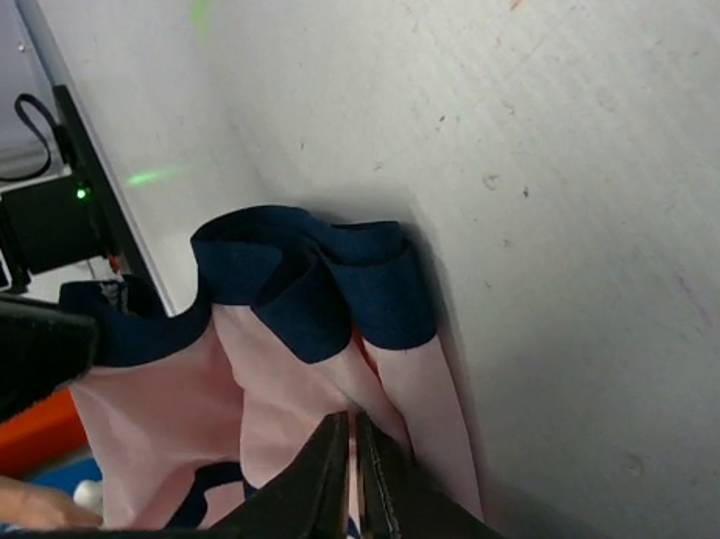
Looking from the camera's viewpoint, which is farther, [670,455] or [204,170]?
[204,170]

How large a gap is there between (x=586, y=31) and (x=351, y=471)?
2.89 inches

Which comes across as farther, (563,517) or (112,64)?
(112,64)

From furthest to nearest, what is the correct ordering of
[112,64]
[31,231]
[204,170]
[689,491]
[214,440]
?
[31,231] → [112,64] → [204,170] → [214,440] → [689,491]

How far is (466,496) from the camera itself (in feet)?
0.38

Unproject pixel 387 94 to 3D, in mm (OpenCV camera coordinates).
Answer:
(4, -28, 101)

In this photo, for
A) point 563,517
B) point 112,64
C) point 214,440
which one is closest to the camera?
point 563,517

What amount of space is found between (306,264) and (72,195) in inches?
14.10

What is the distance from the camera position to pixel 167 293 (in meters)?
0.39

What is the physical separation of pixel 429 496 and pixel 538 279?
36mm

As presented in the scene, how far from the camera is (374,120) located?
0.11 m

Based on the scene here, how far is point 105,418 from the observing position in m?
0.15

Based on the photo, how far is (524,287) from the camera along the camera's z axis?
86 millimetres

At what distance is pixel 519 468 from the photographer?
0.10 m

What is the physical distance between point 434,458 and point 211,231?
7.5 centimetres

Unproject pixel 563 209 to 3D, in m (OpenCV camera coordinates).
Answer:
(0.025, -0.007, 0.075)

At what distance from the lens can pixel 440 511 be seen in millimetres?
84

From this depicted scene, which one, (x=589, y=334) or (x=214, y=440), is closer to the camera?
(x=589, y=334)

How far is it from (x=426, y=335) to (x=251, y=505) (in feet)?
0.14

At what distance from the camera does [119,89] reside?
308 mm

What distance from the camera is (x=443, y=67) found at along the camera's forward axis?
0.09 m

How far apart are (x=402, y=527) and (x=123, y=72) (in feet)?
0.87

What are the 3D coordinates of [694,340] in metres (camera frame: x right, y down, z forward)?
(0.036, 0.008, 0.065)
